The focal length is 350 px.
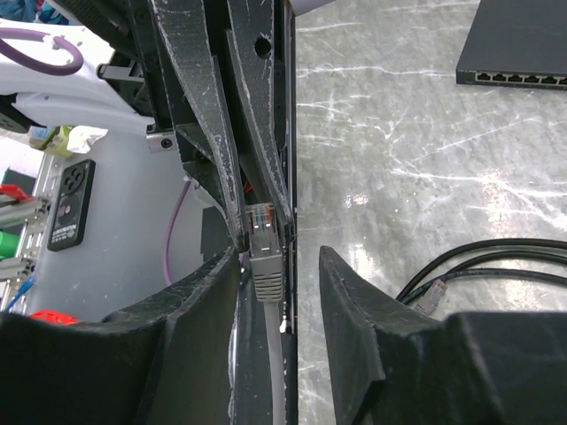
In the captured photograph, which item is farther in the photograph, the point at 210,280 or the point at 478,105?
the point at 478,105

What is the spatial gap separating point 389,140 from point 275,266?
311mm

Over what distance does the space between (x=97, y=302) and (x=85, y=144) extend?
0.308m

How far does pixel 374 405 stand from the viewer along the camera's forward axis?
62 millimetres

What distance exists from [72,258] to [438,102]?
606 millimetres

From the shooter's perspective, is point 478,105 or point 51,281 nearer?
point 478,105

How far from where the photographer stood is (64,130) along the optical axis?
657mm

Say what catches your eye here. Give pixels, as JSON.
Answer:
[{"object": "clear plug", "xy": [261, 220]}]

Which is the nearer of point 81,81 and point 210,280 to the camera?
point 210,280

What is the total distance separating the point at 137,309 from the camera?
0.080 metres

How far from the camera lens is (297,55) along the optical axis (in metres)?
0.525

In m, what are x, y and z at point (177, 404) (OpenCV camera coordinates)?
(-0.024, 0.042, 0.075)

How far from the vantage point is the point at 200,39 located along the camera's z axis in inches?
5.45

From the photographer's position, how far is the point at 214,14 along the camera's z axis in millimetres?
142

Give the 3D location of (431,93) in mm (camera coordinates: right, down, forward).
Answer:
(166, -137, 405)

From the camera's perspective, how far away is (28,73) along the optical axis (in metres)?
0.315

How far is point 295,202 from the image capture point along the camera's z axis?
0.430 metres

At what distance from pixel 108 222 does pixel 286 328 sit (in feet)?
1.214
